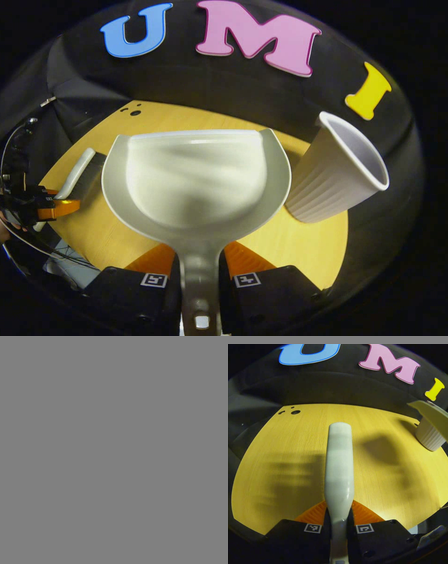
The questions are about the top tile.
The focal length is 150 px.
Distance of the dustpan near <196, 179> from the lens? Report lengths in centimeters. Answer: 16.6 cm.
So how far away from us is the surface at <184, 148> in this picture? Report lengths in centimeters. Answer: 17.7 cm.
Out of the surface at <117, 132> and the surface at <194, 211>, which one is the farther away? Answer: The surface at <117, 132>.
